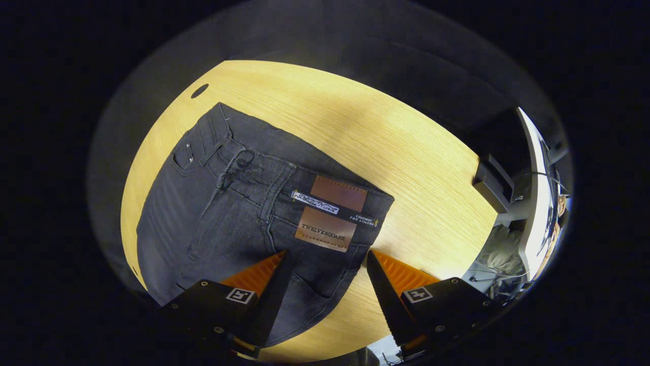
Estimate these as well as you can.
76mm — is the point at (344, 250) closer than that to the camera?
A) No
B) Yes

A

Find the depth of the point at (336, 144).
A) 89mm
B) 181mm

B

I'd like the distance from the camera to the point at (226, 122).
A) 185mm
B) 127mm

A

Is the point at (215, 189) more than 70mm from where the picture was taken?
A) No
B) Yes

B

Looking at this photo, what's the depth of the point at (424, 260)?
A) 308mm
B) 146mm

B

